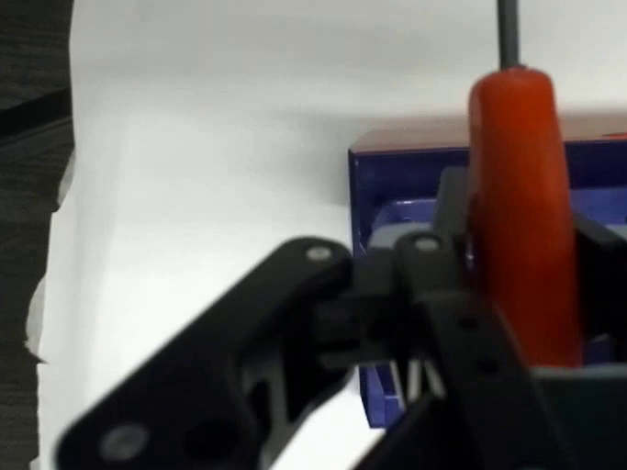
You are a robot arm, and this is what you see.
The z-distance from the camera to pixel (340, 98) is 31 centimeters.
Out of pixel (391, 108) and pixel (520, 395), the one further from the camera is pixel (391, 108).
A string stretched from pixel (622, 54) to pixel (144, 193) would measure 24 centimeters.
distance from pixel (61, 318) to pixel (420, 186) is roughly 18 centimeters
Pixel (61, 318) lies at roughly 33 centimeters from the camera.
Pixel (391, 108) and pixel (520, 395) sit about 25 centimeters from each other.
